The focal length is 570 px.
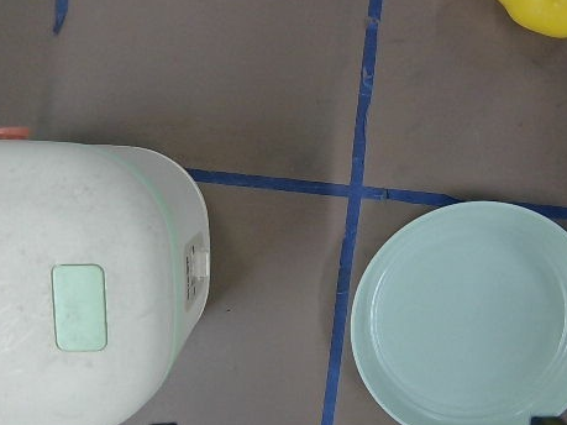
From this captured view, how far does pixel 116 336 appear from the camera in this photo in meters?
0.297

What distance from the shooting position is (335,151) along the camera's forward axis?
1.509 feet

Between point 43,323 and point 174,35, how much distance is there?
258 millimetres

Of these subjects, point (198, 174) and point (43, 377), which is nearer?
point (43, 377)

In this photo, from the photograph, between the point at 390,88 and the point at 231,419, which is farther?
the point at 231,419

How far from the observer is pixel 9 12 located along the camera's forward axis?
466mm

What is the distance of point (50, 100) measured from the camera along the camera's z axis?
47.1 cm

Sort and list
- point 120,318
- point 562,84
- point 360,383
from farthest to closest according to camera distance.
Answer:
point 360,383
point 562,84
point 120,318

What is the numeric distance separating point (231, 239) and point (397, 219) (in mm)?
136

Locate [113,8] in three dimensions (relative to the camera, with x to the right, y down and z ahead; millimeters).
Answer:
(-133, -160, 460)

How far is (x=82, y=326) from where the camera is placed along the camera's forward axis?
0.294m

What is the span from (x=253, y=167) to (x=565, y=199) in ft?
0.825

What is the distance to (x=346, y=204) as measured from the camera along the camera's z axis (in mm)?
464

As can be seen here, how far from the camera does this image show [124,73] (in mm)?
464

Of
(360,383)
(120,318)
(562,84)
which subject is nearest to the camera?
(120,318)

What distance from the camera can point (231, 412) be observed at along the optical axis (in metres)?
0.491

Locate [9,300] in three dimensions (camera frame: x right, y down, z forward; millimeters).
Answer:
(-137, 44, 293)

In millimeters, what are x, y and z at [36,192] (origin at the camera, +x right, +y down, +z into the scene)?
(-122, -10, 291)

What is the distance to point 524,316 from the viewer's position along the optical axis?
458 mm

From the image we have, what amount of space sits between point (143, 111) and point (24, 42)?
4.29 inches

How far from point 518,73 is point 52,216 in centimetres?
35.3

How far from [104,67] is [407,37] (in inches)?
9.44

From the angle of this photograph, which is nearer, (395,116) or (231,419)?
(395,116)
